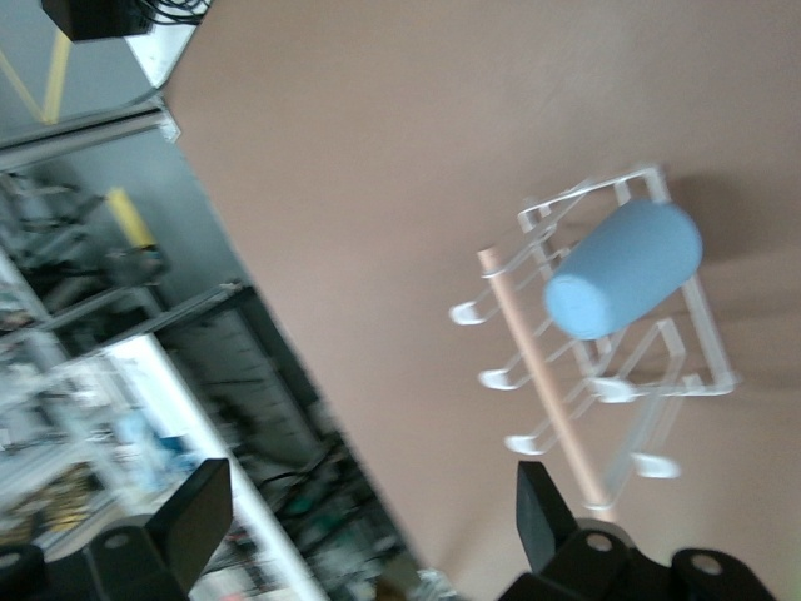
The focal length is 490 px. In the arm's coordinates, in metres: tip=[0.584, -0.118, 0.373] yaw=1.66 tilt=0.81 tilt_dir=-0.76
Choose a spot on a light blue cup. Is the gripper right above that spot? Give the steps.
Light blue cup: at (623, 269)
Going straight down, the gripper lands at: (646, 201)
Error right in the picture: about 0.012 m (measured in the arm's xy plane; from this camera angle, the point appears left of the landing spot)
Error up in the picture: about -0.019 m
Picture right, in the arm's axes = (cos(yaw), sin(yaw)) = (cos(1.66), sin(1.66)) = (-0.089, 0.996)
Picture up, in the arm's axes = (-sin(yaw), cos(yaw)) = (-0.996, -0.089)
Move = error right * picture right + error up * picture up = 0.012 * (-0.089, 0.996) + (-0.019) * (-0.996, -0.089) = (0.018, 0.014) m
Goal = tip + move = (0.584, -0.118) + (0.018, 0.014) = (0.602, -0.104) m
Length of the move = sqrt(0.018^2 + 0.014^2) = 0.023 m
Lined up (within 0.02 m)? 0.023 >= 0.02, so no
